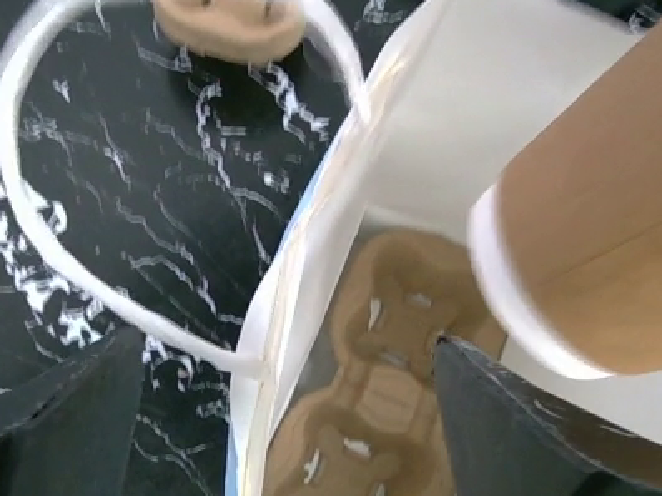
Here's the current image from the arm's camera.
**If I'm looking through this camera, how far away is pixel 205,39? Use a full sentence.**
Pixel 205,39 has a depth from the camera of 17 inches.

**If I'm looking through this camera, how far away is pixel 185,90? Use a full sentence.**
Pixel 185,90 has a depth from the camera of 19 inches.

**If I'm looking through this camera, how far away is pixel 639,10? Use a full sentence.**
Pixel 639,10 has a depth from the camera of 21 inches.

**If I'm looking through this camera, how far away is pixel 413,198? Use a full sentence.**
Pixel 413,198 has a depth from the camera of 15 inches.

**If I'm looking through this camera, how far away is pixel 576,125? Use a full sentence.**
Pixel 576,125 has a depth from the camera of 6 inches.

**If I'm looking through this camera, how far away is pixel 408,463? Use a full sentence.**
Pixel 408,463 has a depth from the camera of 16 inches.

